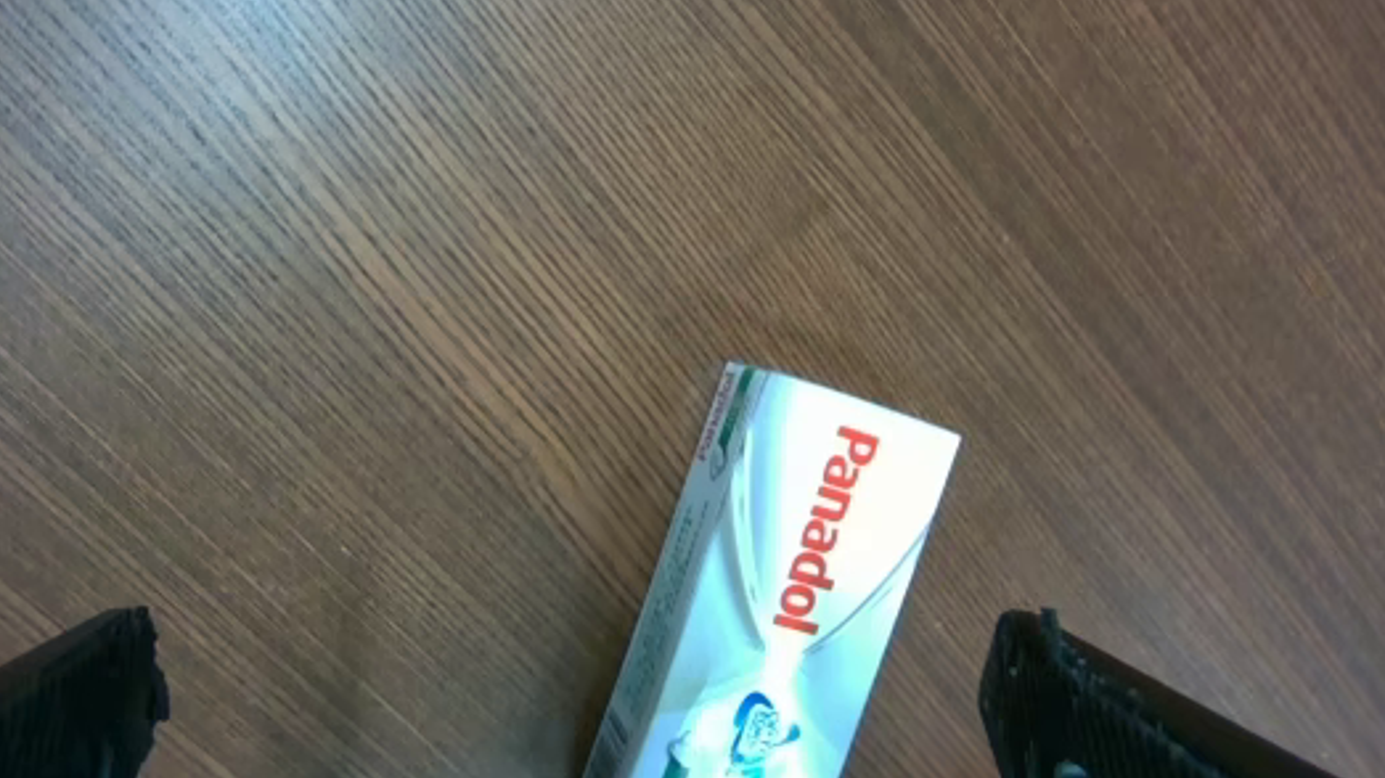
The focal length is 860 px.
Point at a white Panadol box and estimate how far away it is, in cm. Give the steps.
Position in the image: (819, 467)
Edge pixels: (652, 585), (877, 664)
Size in pixels = √((877 - 652)² + (664 - 585)²) = 238 px
Physical size ≈ 5.4 cm
Depth = focal length · physical size / size in pixels = 860 · 5.4 / 238 = 19.5 cm
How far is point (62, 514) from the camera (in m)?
0.185
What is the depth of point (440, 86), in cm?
19.2
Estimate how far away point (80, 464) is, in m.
0.185
